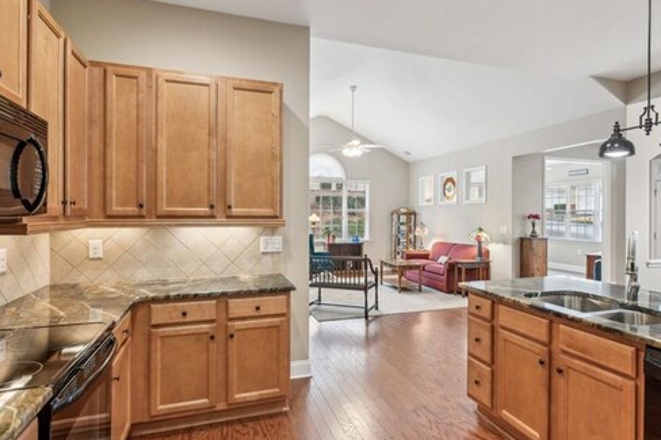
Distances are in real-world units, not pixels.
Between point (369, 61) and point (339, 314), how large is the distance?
3.92 metres

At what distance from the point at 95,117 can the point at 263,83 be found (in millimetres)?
1152

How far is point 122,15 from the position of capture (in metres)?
3.13

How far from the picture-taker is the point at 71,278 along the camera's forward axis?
3029 millimetres

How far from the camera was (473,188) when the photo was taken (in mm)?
8331

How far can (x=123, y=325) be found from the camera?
2.42 meters

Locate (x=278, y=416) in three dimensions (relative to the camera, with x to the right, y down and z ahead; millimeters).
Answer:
(-363, 1407, 2946)

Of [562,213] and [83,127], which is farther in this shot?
[562,213]

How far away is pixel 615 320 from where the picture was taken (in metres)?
2.23

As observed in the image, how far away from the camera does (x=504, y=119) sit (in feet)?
21.9

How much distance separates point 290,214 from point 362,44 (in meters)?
1.77

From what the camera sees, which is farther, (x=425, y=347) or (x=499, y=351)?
(x=425, y=347)

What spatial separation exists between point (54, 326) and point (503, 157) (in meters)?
7.14

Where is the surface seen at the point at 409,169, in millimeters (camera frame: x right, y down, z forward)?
(2189, -1369, 10861)

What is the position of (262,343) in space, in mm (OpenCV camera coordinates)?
(-463, 851, 2845)

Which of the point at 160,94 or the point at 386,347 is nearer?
the point at 160,94

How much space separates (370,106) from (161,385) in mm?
7083

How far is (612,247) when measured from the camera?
5288mm

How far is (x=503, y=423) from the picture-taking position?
8.42 ft

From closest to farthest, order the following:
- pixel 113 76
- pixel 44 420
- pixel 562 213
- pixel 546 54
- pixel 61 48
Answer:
1. pixel 44 420
2. pixel 61 48
3. pixel 113 76
4. pixel 546 54
5. pixel 562 213

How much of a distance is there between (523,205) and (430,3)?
5.18m

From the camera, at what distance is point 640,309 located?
6.94 ft

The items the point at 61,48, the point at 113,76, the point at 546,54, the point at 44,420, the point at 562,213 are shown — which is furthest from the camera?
the point at 562,213
